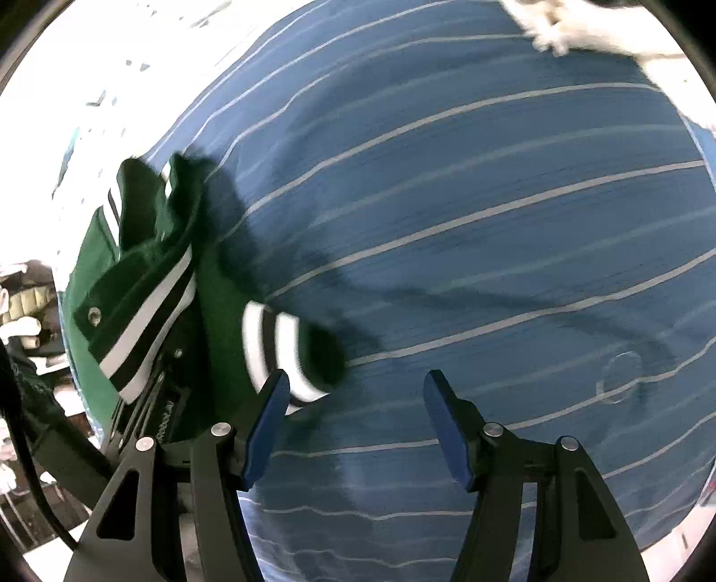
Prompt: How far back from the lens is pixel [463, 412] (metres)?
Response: I'd say 0.083 metres.

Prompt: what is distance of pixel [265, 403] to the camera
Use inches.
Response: The camera is 3.4 inches from pixel [265, 403].

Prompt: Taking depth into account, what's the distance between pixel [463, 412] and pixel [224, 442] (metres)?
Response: Approximately 0.076 metres.

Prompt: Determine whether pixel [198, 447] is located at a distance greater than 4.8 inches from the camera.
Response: No.

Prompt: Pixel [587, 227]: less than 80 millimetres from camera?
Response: No.

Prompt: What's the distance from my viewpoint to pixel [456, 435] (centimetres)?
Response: I'd say 7.3 centimetres.

